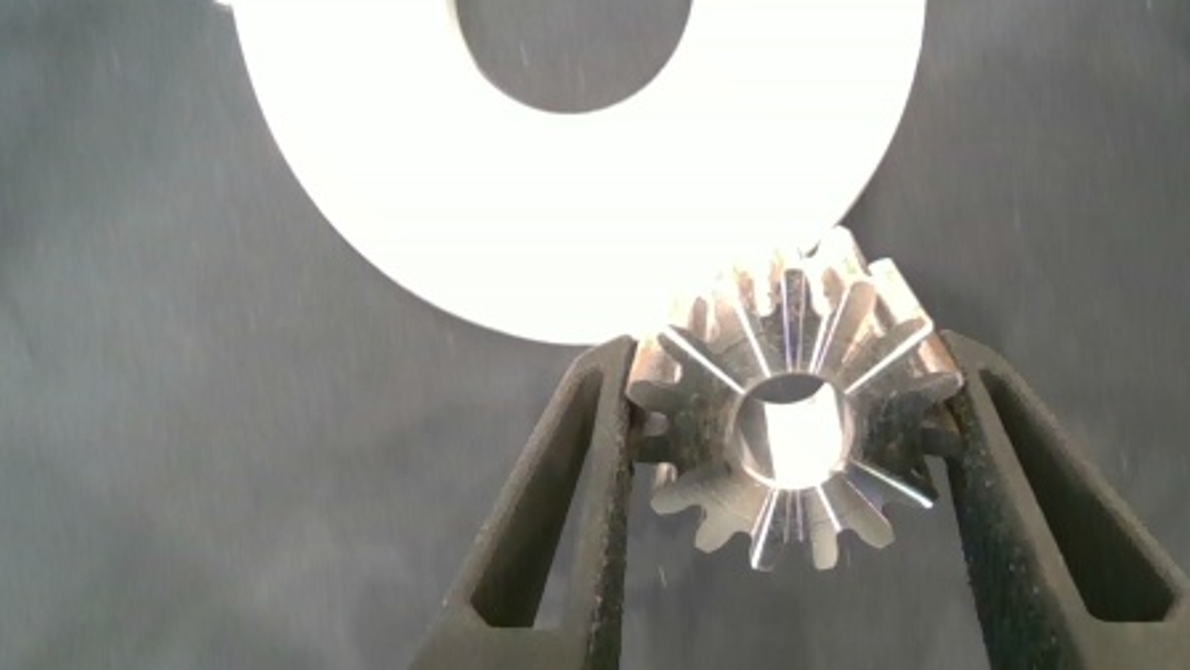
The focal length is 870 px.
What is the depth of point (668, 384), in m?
0.106
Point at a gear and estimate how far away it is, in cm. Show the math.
Pixel: (792, 373)
Opposite edges: (662, 462), (947, 353)
Size in the image = √((947 - 662)² + (462 - 353)²) = 305 px
Physical size ≈ 3.8 cm
Distance = focal length · physical size / size in the image = 870 · 3.8 / 305 = 10.8 cm
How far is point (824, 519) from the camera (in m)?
0.111
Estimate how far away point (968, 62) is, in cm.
17.1
